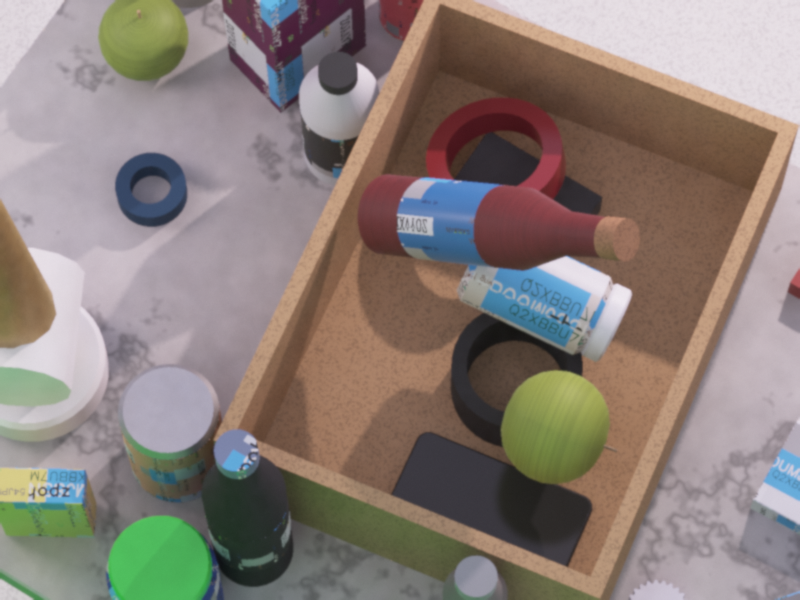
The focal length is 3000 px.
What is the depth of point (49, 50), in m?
2.413
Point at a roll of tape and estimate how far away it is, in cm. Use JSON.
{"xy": [147, 169], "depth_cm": 236.0}
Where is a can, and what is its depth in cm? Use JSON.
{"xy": [170, 430], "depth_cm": 217.8}
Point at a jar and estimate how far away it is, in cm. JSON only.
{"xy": [551, 303], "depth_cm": 220.8}
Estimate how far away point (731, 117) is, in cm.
226.0
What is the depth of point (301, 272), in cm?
221.2
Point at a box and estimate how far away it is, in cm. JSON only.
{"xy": [47, 502], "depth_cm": 218.5}
